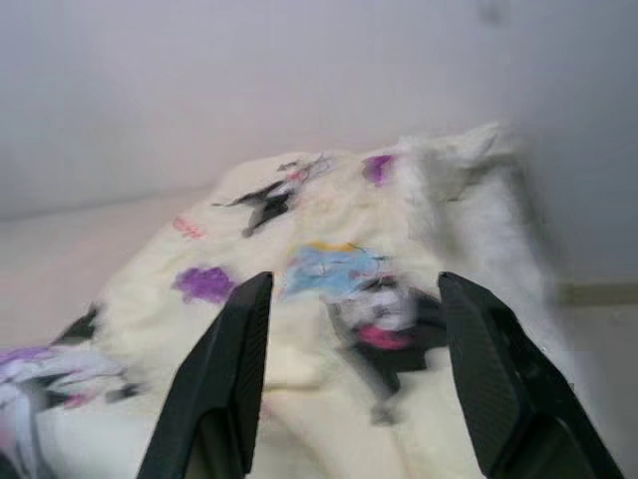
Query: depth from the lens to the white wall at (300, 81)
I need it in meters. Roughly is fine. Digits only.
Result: 0.81
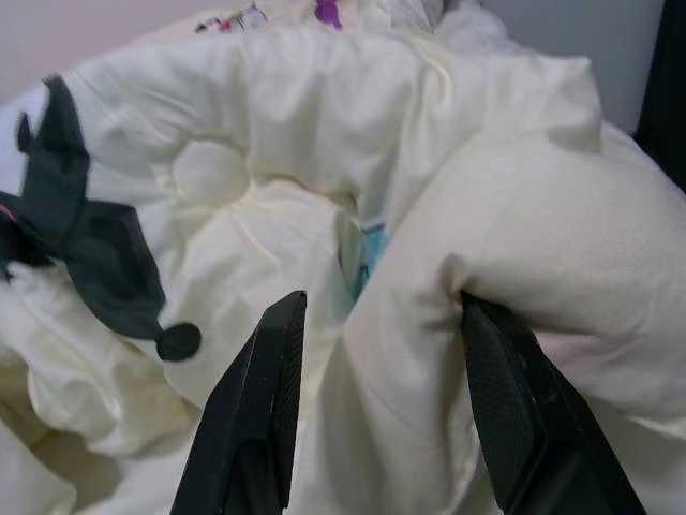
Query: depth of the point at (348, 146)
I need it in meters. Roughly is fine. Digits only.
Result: 0.16
